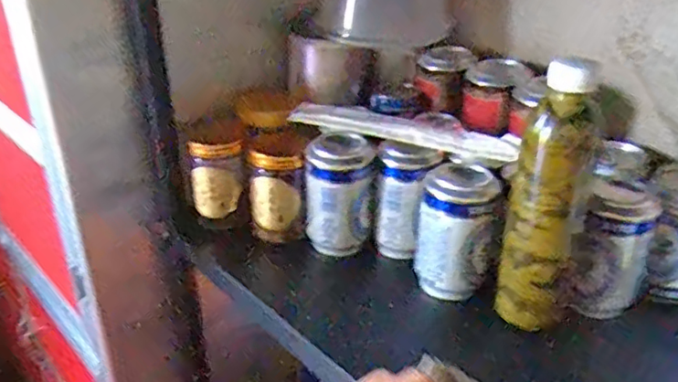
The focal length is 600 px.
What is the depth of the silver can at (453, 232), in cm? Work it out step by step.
Opposite edges: (465, 164), (451, 301)
Physical size: about 12.2 cm
Size in the image = sqrt((465 - 451)^2 + (301 - 164)^2) = 138 px
Depth = focal length * physical size / size in the image = 600 * 12.2 / 138 = 53.0 cm
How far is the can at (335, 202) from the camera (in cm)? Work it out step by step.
Opposite edges: (339, 133), (339, 257)
Physical size: about 12.2 cm
Size in the image = 257 - 133 = 124 px
Depth = focal length * physical size / size in the image = 600 * 12.2 / 124 = 59.0 cm
